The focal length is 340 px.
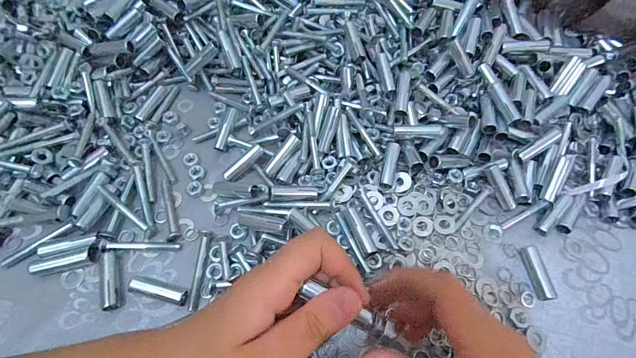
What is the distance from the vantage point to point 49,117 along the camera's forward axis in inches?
11.44

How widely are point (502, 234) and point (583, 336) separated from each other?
0.275 feet

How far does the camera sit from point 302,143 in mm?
284

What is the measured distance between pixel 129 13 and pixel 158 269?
9.47 inches

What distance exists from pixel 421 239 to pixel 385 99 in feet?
0.42

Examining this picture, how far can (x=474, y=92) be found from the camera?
1.011ft

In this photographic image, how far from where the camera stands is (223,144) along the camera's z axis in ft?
0.97

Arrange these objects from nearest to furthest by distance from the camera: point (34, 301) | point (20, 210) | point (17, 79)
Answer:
point (34, 301) → point (20, 210) → point (17, 79)

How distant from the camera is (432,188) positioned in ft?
0.94

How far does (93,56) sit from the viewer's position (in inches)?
12.30

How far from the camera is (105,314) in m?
0.23

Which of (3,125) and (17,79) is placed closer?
(3,125)

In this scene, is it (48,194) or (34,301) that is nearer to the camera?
(34,301)

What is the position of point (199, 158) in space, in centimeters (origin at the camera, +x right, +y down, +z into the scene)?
(-10.3, -1.8, 29.5)

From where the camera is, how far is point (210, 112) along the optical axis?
321 mm

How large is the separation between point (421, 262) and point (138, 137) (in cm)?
26.2

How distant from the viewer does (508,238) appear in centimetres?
27.1

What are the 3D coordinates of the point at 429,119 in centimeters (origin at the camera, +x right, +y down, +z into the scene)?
(10.0, -5.4, 30.2)

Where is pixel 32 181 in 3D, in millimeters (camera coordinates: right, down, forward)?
(-226, 2, 267)

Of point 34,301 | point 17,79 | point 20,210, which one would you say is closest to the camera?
point 34,301

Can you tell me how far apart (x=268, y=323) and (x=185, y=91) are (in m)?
0.26

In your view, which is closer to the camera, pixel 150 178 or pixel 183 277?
pixel 183 277

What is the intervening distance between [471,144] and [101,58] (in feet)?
1.14
